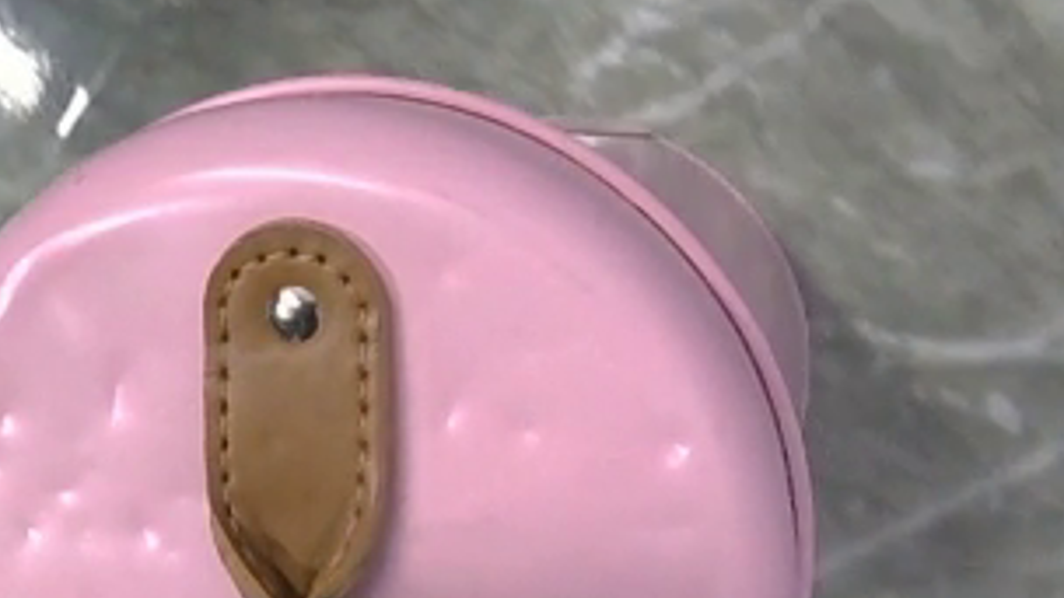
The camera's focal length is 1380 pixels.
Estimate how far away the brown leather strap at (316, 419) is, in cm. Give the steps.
Physical span ≈ 2.0 cm
Opposite edges: (204, 419), (393, 419)
Apparent span = 393 - 204 = 189 px
Depth = focal length · physical span / apparent span = 1380 · 2.0 / 189 = 14.6 cm
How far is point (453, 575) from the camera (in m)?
0.15
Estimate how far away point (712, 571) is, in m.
0.14
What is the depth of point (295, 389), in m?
0.14
